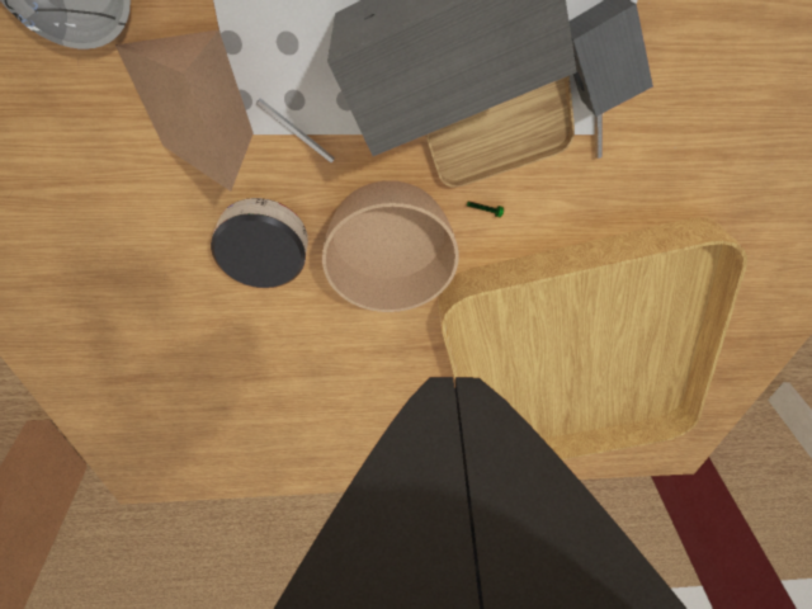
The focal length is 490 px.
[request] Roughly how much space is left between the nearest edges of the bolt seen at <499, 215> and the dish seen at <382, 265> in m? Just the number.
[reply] 0.022
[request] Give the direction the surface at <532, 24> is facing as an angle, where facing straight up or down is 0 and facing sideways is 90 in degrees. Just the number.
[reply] 0
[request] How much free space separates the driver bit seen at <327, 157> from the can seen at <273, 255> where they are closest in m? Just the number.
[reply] 0.062
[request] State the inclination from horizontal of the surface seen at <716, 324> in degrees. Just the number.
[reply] 90
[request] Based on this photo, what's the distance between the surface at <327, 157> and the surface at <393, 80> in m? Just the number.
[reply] 0.152
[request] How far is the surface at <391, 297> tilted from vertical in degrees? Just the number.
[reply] 5
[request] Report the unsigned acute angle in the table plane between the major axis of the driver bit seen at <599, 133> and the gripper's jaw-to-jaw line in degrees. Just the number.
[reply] 75
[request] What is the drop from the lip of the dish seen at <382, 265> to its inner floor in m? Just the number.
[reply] 0.043
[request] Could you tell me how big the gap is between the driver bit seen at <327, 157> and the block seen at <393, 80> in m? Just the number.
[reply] 0.060
